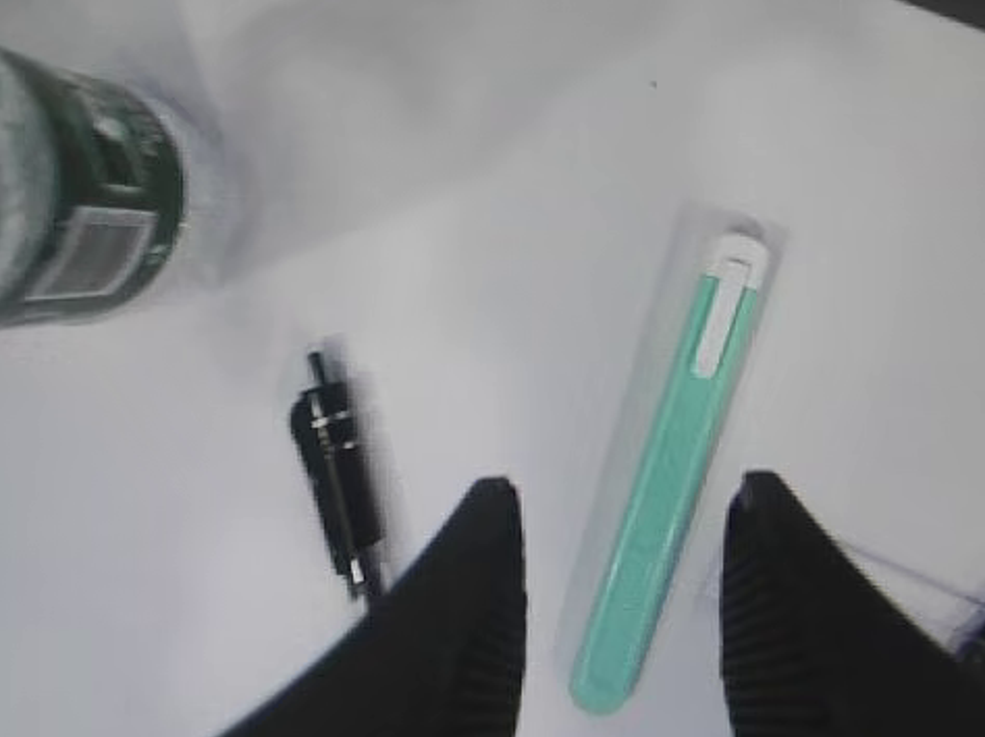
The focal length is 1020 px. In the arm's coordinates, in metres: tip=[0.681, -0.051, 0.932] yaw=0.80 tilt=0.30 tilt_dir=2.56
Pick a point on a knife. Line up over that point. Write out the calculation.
Knife: at (676, 474)
Where the gripper would land: (640, 313)
Offset right in the image ≈ 0.009 m
Offset up in the image ≈ -0.039 m
Image right, in the arm's axes = (cos(yaw), sin(yaw)) = (cos(0.80), sin(0.80)) = (0.697, 0.717)
Image up, in the arm's axes = (-sin(yaw), cos(yaw)) = (-0.717, 0.697)
Move = offset right * image right + offset up * image up = 0.009 * (0.697, 0.717) + (-0.039) * (-0.717, 0.697) = (0.034, -0.021) m
New position = tip + move = (0.681, -0.051) + (0.034, -0.021) = (0.715, -0.072) m
Distance to move = sqrt(0.034^2 + (-0.021)^2) = 0.040 m
Lined up to begin with (within 0.02 m)? 0.040 >= 0.02, so no
